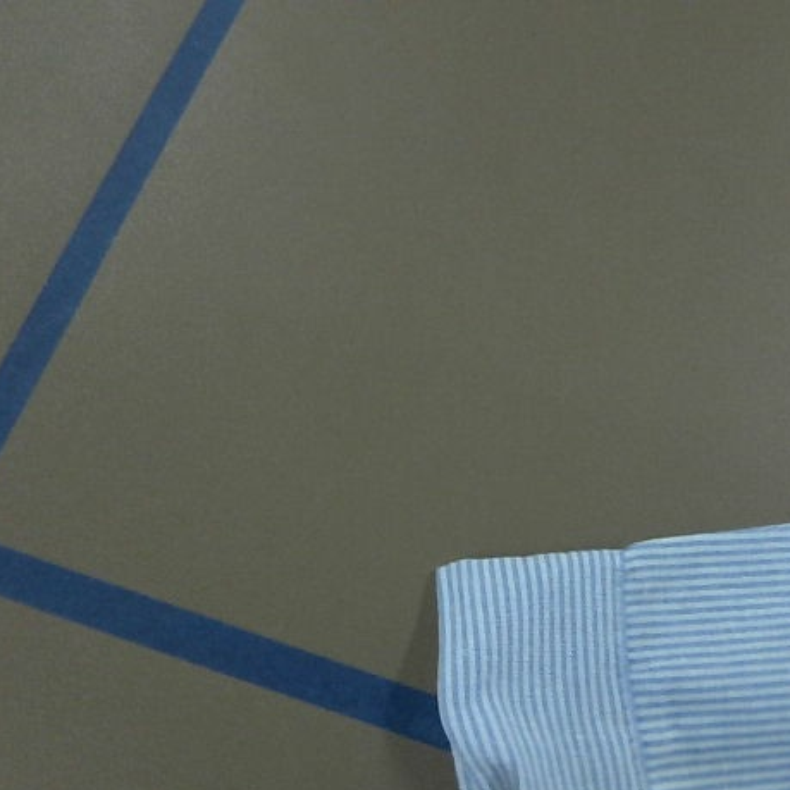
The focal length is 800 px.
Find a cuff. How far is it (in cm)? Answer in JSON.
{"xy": [534, 672], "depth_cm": 17.3}
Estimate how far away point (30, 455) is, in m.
0.185
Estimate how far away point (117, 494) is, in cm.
18.4
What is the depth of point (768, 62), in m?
0.240
